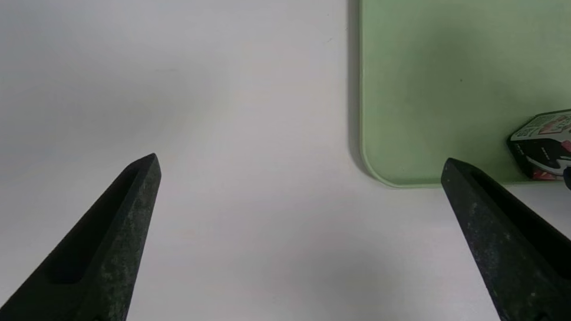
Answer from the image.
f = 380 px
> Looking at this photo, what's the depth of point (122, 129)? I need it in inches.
11.4 in
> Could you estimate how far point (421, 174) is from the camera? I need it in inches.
12.5 in
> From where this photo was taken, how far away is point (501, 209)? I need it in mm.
98 mm
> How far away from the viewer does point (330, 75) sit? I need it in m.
0.309 m
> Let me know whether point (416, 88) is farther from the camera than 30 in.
no
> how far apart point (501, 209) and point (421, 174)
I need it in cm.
22.6 cm
